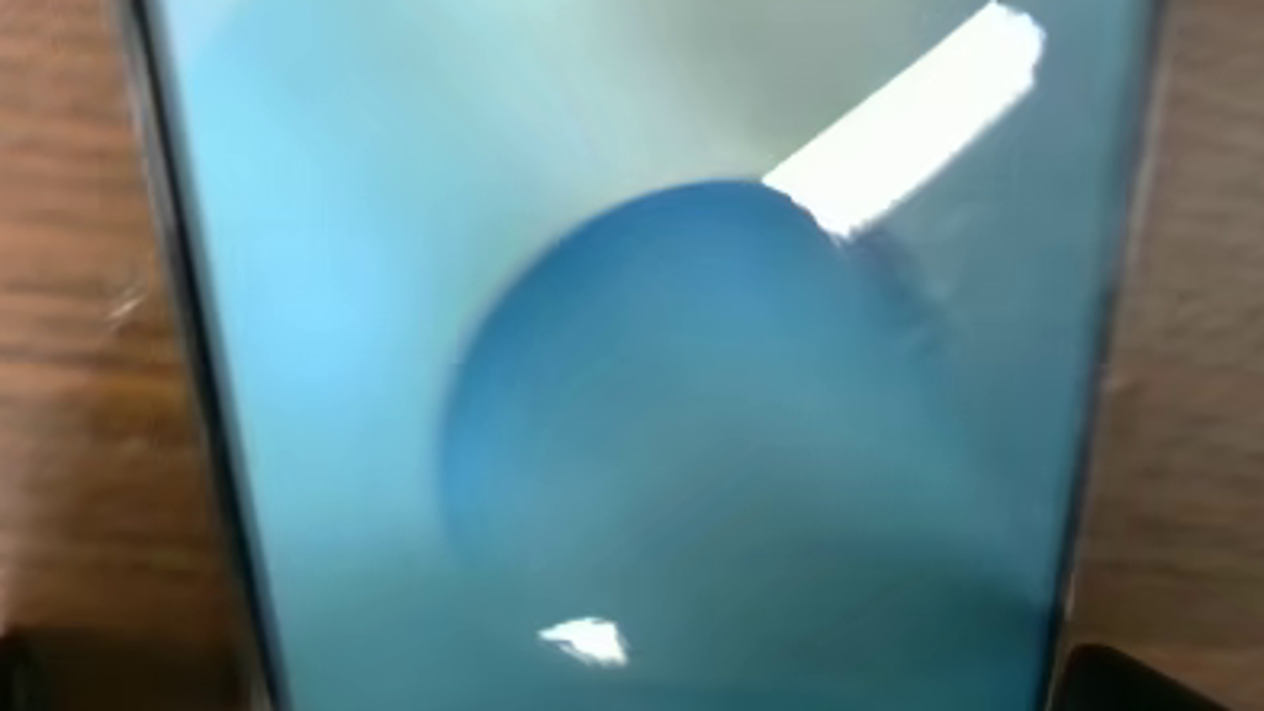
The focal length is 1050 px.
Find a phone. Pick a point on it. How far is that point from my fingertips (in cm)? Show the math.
Where the fingertips would meet: pixel (551, 696), depth ≈ 9.5 cm
Phone: pixel (641, 56), depth ≈ 8.0 cm
Forward = object depth − fingertip depth = 8.0 − 9.5 = -1.5 cm
Right of the fingertips ≈ 0.7 cm
Down from the fingertips ≈ -5.4 cm
Total distance = √(forward² + right² + down²) = √((-1.5)² + 0.7² + (-5.4)²) = 5.6 cm
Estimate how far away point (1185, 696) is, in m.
0.080
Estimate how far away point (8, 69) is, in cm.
7.8
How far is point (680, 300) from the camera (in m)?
0.087
